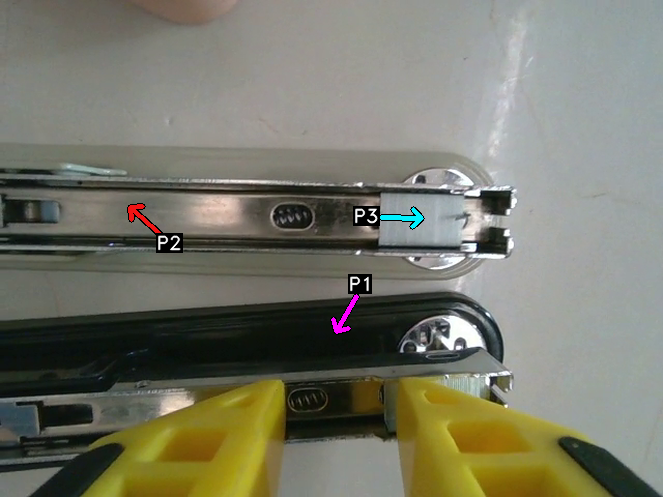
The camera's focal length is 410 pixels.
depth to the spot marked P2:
86 mm
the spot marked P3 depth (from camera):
91 mm
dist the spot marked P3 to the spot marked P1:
46 mm
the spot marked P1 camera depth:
120 mm
